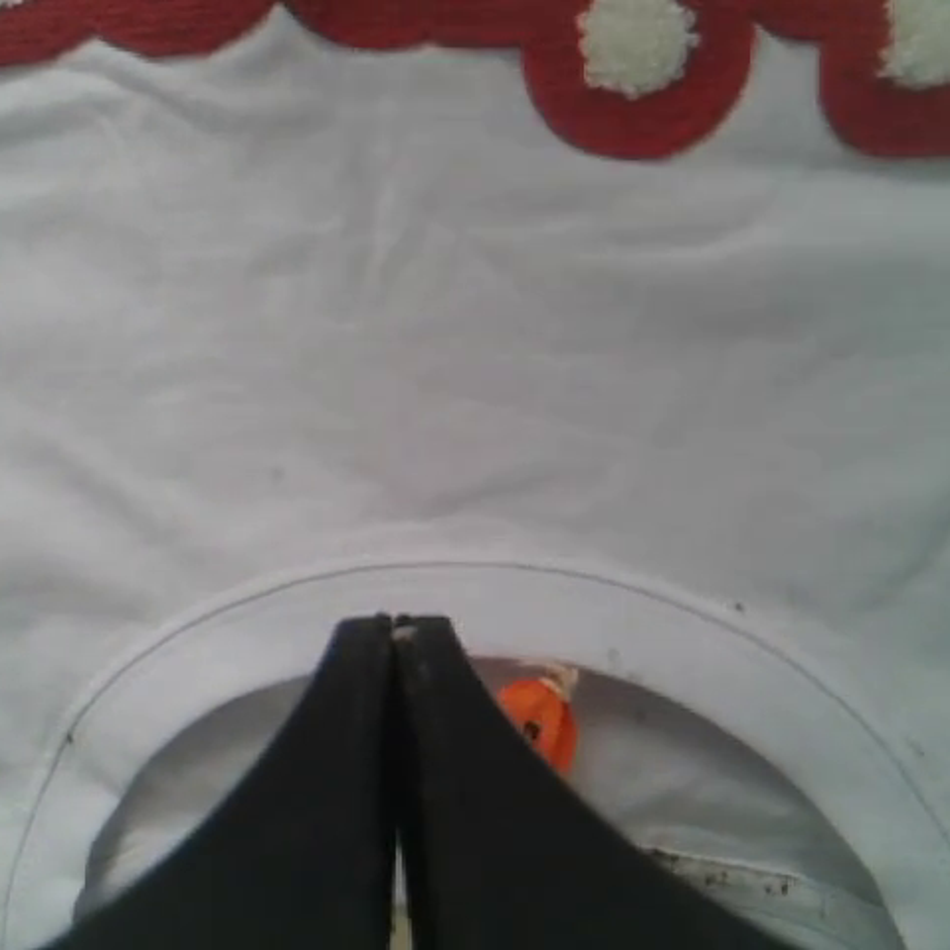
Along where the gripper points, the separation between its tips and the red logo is 8 cm.
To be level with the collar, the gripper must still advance 6 cm.
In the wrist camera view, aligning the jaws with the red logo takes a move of 4 cm to the right and 6 cm up.
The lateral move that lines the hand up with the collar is 6 cm to the right.
